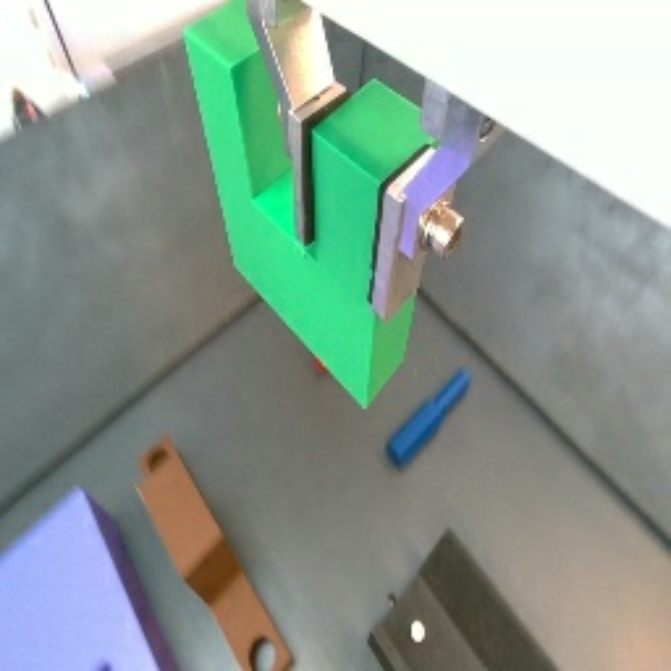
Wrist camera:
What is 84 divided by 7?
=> 12
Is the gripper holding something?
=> Yes, it is.
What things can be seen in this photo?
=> A green U-shaped block held by metal gripper fingers, a blue stepped peg, a brown bent bracket with holes, a purple block, a dark grey part and a small bit of red, in a grey bin.
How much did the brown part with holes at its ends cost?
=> Can't tell from the photo.
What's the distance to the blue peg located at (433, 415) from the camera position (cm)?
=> approx. 38.2cm
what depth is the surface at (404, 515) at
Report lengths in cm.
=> approx. 36.2cm
